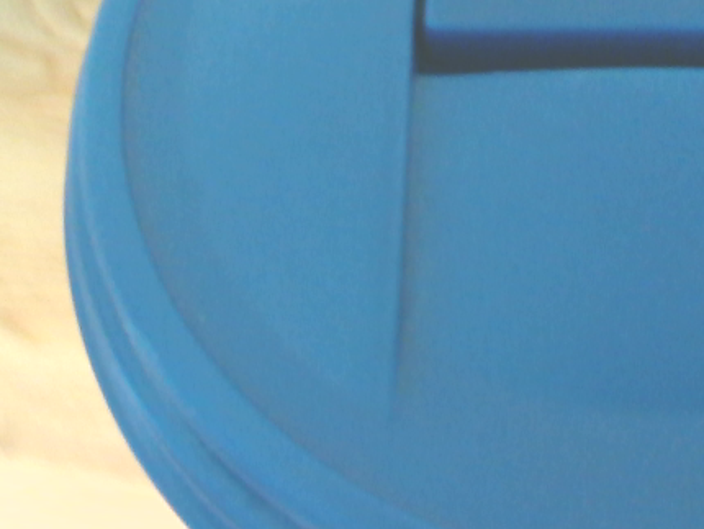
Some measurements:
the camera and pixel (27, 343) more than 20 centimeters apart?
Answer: Yep.
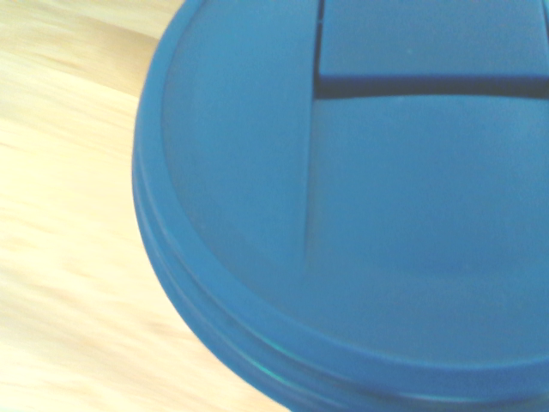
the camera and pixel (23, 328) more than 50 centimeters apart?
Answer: Nope.
